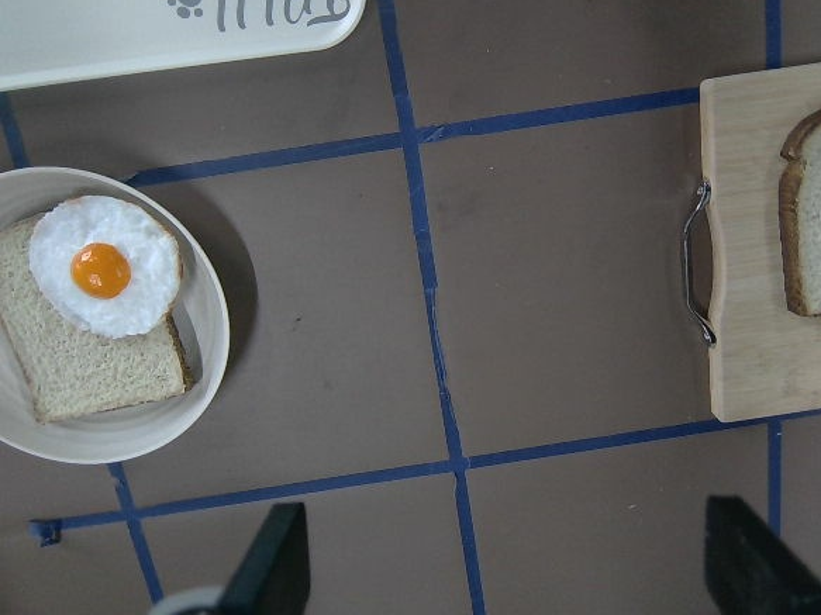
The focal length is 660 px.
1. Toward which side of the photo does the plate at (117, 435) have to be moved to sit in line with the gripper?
right
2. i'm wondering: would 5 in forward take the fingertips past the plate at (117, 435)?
No
